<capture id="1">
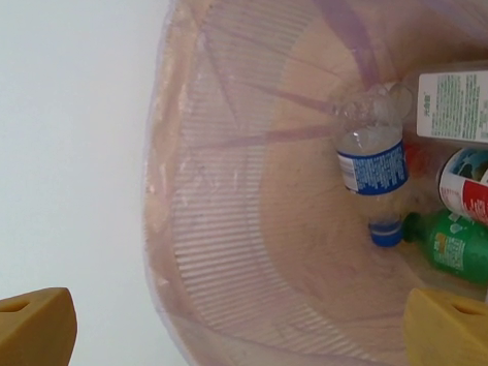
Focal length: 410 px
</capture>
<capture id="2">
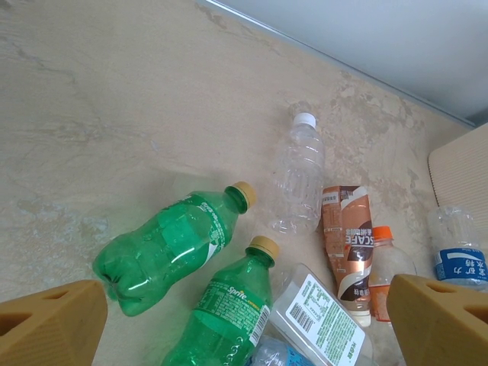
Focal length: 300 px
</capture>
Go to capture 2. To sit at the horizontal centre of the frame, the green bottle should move right.
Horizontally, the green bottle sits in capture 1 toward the right.
